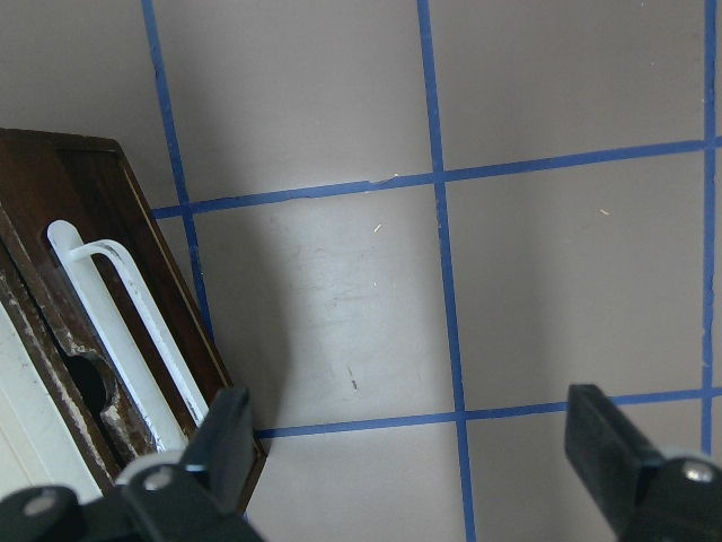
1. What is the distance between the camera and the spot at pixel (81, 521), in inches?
Approx. 3.7 in
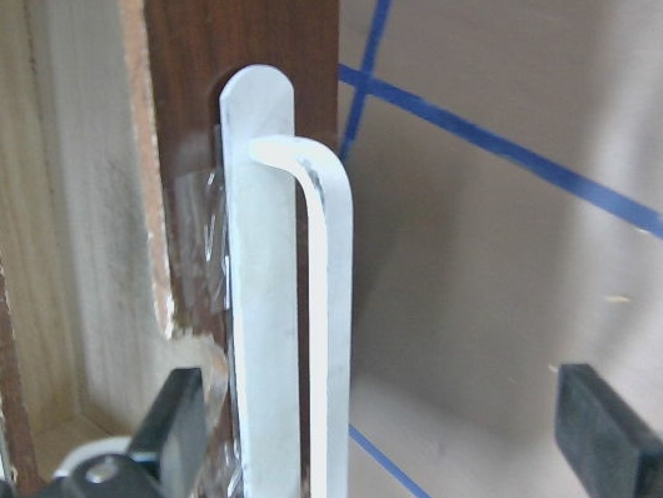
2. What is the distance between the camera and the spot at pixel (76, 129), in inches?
Approx. 12.8 in
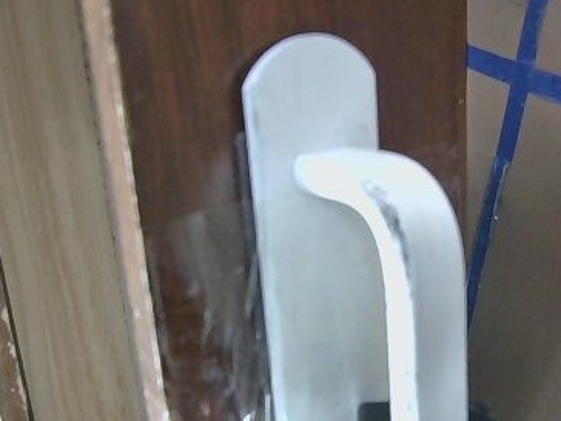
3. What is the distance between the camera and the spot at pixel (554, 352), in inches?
Approx. 11.5 in
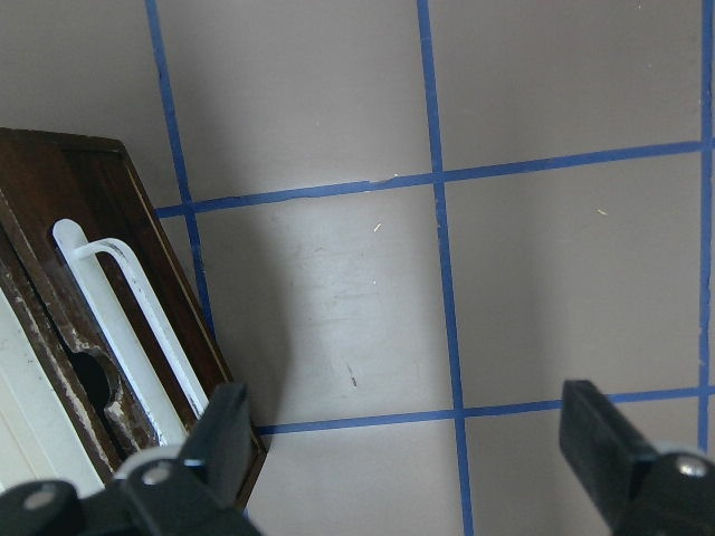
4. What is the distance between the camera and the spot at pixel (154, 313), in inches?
Approx. 13.7 in
